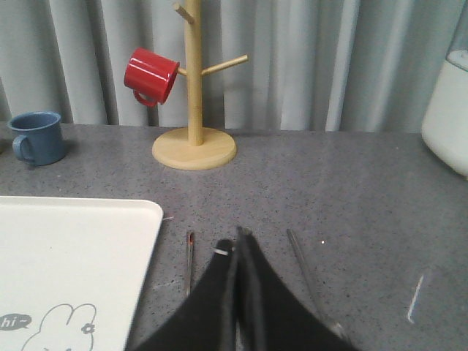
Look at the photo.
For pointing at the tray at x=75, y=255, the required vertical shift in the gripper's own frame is down.
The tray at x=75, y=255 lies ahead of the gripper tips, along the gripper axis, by 250 millimetres.
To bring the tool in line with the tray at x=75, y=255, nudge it left.
